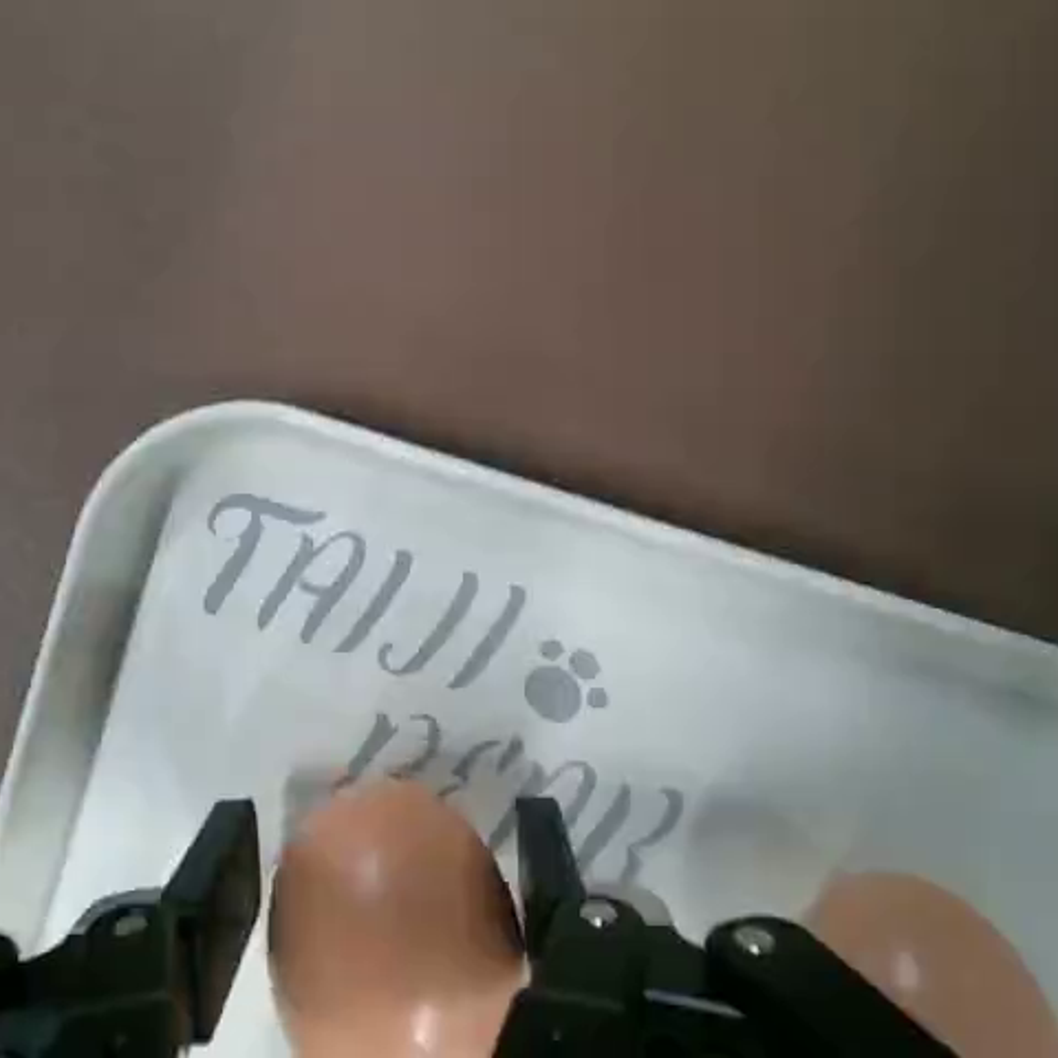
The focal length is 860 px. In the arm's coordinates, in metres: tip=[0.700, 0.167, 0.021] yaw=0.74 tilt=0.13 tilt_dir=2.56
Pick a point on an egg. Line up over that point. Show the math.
Egg: pixel (395, 926)
Going straight down, the gripper lands at: (392, 831)
Error right in the image ≈ 0.003 m
Error up in the image ≈ -0.006 m
Image right, in the arm's axes = (cos(yaw), sin(yaw)) = (cos(0.74), sin(0.74)) = (0.738, 0.674)
Image up, in the arm's axes = (-sin(yaw), cos(yaw)) = (-0.674, 0.738)
Move = error right * image right + error up * image up = 0.003 * (0.738, 0.674) + (-0.006) * (-0.674, 0.738) = (0.006, -0.002) m
New position = tip + move = (0.700, 0.167) + (0.006, -0.002) = (0.706, 0.165) m
Distance to move = sqrt(0.006^2 + (-0.002)^2) = 0.006 m
Lined up already (within 0.02 m)? 0.006 < 0.02, so yes
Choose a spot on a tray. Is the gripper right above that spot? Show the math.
Tray: pixel (307, 600)
Going straight down, the gripper lands at: (392, 831)
Error right in the image ≈ -0.017 m
Error up in the image ≈ 0.042 m
Image right, in the arm's axes = (cos(yaw), sin(yaw)) = (cos(0.74), sin(0.74)) = (0.738, 0.674)
Image up, in the arm's axes = (-sin(yaw), cos(yaw)) = (-0.674, 0.738)
Move = error right * image right + error up * image up = -0.017 * (0.738, 0.674) + 0.042 * (-0.674, 0.738) = (-0.041, 0.020) m
New position = tip + move = (0.700, 0.167) + (-0.041, 0.020) = (0.659, 0.187) m
Distance to move = sqrt((-0.041)^2 + 0.020^2) = 0.046 m
Lined up (within 0.02 m)? 0.046 >= 0.02, so no
